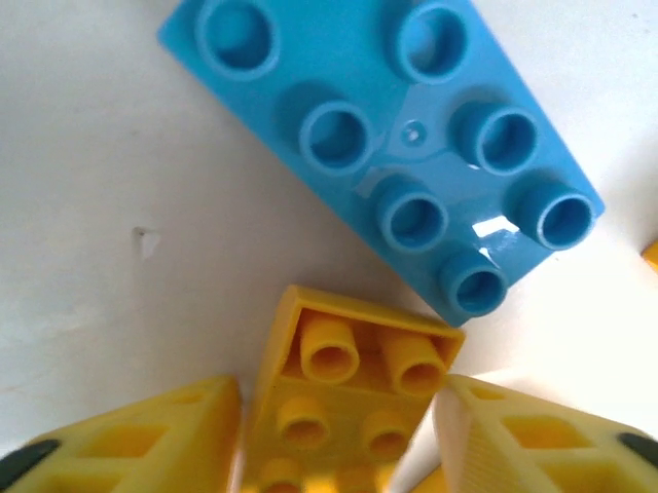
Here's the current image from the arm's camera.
**Question:** What's farther from the viewpoint: pixel (41, 243) or the blue lego at (401, 144)?
**Answer:** Pixel (41, 243).

**Question:** What's farther from the viewpoint: pixel (546, 464) or pixel (567, 388)?
**Answer:** Pixel (567, 388).

**Question:** Let me know the depth of the yellow lego at (344, 349).
**Answer:** About 68 mm.

**Question:** Pixel (391, 129) closer than 76 mm to the lens? Write 1 for yes and 0 for no.
**Answer:** 1

**Question:** From where this photo was taken, how far away is pixel (363, 77)?
**Answer:** About 51 mm.

**Question:** Please report the distance between the lens and pixel (527, 264).
**Answer:** About 65 mm.

**Question:** Can you measure the blue lego at (401, 144) to pixel (461, 266)?
**Answer:** About 21 mm.

**Question:** Checking: how far is pixel (461, 266) from my camera right now?
**Answer:** About 62 mm.

